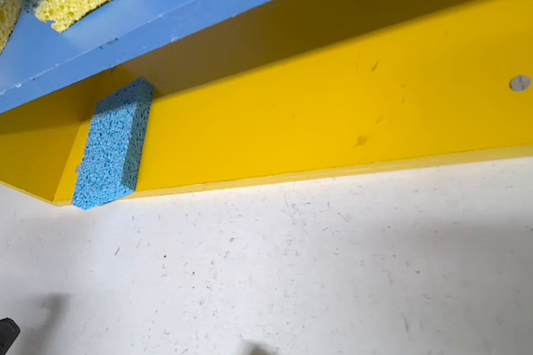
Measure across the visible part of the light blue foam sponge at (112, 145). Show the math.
Actual size: about 12.4 cm
Endpoints: (102, 203), (123, 87)
Apparent size = sqrt((123 - 102)^2 + (203 - 87)^2) = 118 px
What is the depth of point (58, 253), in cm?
40.7
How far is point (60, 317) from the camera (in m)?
0.36
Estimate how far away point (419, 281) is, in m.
0.20
